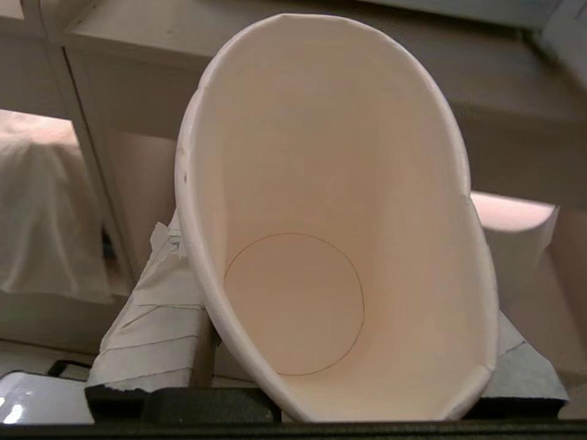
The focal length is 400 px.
Question: Tell me the distance from the viewpoint to point [579, 304].
(1) 80.7 centimeters (2) 44.8 centimeters
Answer: (1) 80.7 centimeters

Question: does the worktop at [155, 31] sit further than 48 centimeters away from the lens
(1) No (2) Yes
Answer: (1) No

Question: Estimate the distance from the camera to point [524, 124].
(1) 18.3 centimeters (2) 33.4 centimeters
Answer: (2) 33.4 centimeters

Question: Depth estimate for point [16, 184], please.
(1) 60.7 centimeters (2) 38.9 centimeters
Answer: (1) 60.7 centimeters

